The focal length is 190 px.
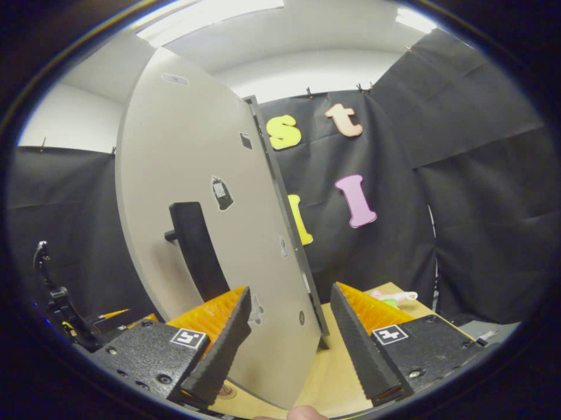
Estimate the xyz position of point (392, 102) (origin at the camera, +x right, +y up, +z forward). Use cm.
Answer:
(55.1, 61.3, 66.1)

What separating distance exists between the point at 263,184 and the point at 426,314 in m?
0.587

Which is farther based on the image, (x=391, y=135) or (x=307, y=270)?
(x=391, y=135)

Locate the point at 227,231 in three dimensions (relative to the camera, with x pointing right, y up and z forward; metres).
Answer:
(-0.060, -0.028, 0.205)

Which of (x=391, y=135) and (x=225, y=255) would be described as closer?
(x=225, y=255)

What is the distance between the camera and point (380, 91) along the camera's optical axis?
69.2 centimetres

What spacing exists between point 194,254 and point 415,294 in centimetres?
57.7

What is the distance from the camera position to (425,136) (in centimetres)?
56.2

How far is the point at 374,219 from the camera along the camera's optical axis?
0.731 metres

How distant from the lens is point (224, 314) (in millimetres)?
94

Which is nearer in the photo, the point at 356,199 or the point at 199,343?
the point at 199,343

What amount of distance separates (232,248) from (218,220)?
0.040m

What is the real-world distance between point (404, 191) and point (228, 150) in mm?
784

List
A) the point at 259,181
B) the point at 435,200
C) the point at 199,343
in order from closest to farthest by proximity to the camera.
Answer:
the point at 199,343 → the point at 259,181 → the point at 435,200

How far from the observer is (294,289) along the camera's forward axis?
341 mm

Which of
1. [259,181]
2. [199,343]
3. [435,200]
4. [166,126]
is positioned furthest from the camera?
[435,200]

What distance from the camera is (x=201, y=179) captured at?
18.6cm

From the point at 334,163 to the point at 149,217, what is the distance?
78.2cm

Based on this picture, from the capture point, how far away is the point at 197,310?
0.307 feet

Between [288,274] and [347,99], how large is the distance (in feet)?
3.235

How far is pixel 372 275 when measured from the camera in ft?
2.342

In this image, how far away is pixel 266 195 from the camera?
349 millimetres

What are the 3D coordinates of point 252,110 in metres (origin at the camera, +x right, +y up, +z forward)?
(-0.071, 0.286, 0.409)
